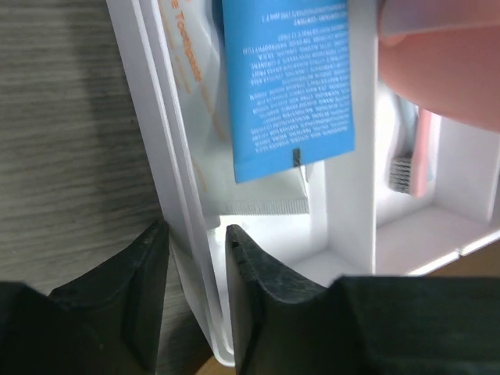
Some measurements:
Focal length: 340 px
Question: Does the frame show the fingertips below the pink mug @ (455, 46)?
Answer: yes

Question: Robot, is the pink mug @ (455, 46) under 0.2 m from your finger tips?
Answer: yes

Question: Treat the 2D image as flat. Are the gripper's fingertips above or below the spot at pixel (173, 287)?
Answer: above

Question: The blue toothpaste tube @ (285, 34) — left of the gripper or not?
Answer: no

